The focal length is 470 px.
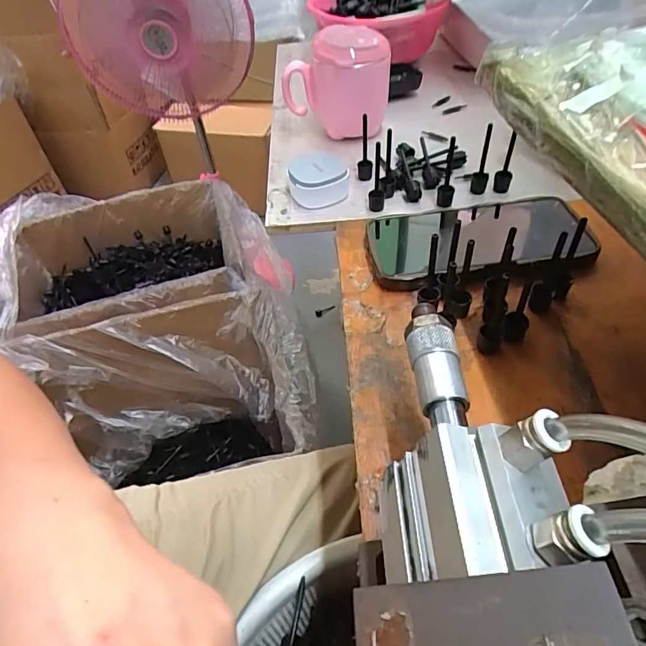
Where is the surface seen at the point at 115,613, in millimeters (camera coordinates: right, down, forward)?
(-65, 90, 146)

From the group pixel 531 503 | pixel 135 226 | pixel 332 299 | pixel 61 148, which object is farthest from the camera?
pixel 61 148

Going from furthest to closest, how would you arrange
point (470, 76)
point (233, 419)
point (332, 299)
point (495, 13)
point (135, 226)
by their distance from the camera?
point (332, 299) → point (135, 226) → point (233, 419) → point (470, 76) → point (495, 13)

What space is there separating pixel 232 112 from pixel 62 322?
3.172 ft

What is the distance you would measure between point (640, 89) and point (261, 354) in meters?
0.63

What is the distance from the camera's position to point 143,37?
2.734 feet

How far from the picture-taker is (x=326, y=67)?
0.46 meters

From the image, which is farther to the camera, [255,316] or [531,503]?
[255,316]

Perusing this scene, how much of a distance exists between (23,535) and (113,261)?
3.028 ft

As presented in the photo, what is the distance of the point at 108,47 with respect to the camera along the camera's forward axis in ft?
2.92

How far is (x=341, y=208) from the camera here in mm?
435

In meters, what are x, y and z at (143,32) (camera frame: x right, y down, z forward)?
(-0.320, -0.518, 0.818)

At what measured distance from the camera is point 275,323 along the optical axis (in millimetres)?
692

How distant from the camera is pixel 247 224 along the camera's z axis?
1.05 m

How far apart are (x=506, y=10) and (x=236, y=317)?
0.52 meters

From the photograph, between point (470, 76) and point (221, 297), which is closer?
point (470, 76)

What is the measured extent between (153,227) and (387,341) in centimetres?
84.6

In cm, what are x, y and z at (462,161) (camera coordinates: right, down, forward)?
(13.8, -16.1, 46.4)

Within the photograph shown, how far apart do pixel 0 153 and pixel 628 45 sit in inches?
75.21

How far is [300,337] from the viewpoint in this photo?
2.184ft

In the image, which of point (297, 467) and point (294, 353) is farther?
point (294, 353)

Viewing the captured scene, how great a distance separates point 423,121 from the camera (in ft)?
1.80

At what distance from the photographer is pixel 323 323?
131.3cm
